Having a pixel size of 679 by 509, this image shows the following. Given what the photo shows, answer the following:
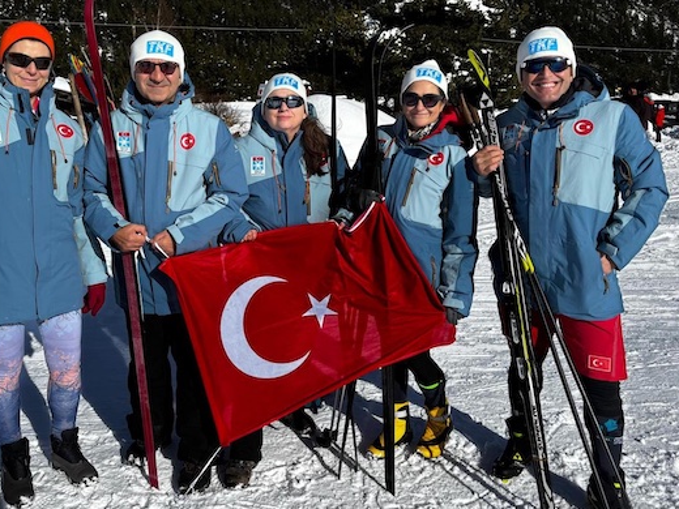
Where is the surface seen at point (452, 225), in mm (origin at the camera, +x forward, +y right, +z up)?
(3503, 523, 137)

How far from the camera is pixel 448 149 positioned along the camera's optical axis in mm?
3432

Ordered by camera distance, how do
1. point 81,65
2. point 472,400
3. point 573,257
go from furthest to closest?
point 472,400 > point 81,65 > point 573,257

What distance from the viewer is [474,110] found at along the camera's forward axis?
345cm

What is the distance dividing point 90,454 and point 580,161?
9.38 feet

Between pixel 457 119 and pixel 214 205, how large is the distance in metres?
1.23

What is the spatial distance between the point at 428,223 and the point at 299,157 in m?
0.83

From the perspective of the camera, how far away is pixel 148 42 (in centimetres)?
334

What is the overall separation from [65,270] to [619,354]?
8.05 feet

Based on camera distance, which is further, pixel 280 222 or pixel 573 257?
pixel 280 222

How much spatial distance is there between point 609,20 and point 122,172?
5232cm

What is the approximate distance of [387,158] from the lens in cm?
362

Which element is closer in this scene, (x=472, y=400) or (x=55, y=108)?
(x=55, y=108)

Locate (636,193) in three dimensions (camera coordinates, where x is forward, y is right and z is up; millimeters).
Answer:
(3038, 1176, 241)

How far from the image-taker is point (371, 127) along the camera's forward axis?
3472 millimetres

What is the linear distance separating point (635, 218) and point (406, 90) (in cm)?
118

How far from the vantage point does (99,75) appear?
329cm

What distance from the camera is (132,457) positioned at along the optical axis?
151 inches

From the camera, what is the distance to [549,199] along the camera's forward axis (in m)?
3.09

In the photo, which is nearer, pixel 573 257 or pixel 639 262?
pixel 573 257

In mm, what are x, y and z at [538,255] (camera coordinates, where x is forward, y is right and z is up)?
(3174, 830, -3)

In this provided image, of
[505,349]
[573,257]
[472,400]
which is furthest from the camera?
[505,349]

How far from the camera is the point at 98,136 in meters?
3.41
